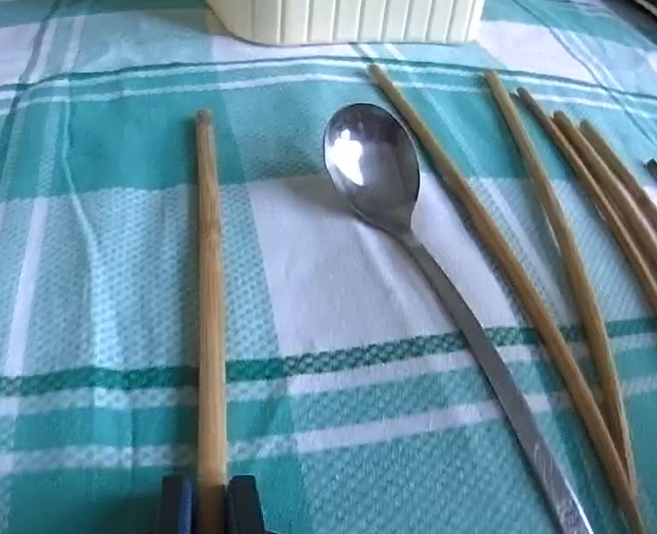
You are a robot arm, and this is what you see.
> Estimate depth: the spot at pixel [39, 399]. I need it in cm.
About 12.6 cm.
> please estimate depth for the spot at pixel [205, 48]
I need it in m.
0.268 m.
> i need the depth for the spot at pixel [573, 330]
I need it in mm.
173 mm.
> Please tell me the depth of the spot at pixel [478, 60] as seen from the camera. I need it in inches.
Roughly 12.0 in.
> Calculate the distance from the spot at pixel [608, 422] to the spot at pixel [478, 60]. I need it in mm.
Looks like 226 mm.
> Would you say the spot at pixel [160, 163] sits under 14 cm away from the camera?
no
